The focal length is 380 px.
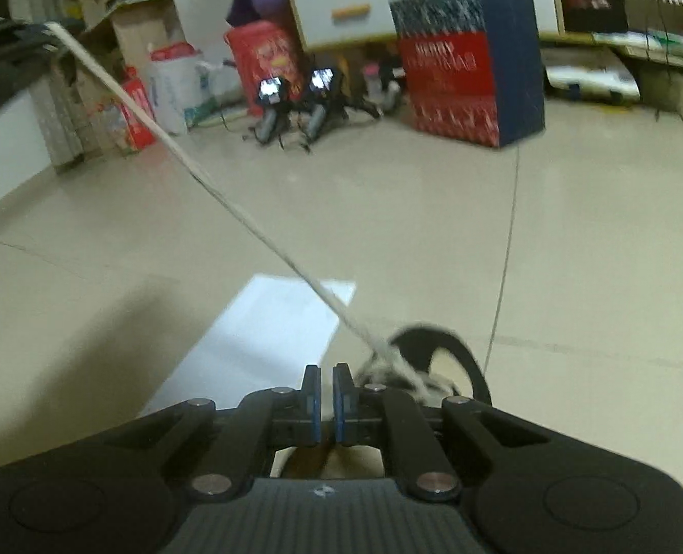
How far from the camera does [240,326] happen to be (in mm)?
371

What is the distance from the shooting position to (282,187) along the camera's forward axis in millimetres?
646

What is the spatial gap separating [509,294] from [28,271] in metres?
0.926

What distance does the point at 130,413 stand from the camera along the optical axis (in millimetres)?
296

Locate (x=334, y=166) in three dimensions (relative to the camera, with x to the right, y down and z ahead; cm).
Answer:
(-1.1, -20.2, 67.9)

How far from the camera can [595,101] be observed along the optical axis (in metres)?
0.809

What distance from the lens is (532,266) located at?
0.357 m

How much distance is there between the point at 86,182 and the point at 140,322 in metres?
1.233

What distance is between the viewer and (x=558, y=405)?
231 millimetres

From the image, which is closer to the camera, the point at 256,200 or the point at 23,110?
the point at 256,200

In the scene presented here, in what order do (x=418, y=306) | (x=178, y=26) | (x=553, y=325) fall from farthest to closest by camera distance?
1. (x=178, y=26)
2. (x=418, y=306)
3. (x=553, y=325)

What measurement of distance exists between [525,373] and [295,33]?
4.315ft

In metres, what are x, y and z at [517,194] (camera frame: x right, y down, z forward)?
(0.243, -0.113, 0.477)

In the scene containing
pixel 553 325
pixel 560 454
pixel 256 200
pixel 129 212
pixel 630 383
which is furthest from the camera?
pixel 129 212

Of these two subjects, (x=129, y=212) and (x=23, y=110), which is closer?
(x=129, y=212)

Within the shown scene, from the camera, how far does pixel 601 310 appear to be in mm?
287

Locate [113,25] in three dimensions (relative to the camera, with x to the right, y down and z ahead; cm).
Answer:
(-102.5, -116.9, 122.7)

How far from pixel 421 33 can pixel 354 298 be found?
1.739 feet

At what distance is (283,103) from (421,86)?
38.5 centimetres

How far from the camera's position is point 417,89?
2.251 ft

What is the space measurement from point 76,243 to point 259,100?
0.581 meters

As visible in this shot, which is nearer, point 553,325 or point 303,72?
point 553,325

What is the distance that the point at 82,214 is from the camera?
875mm
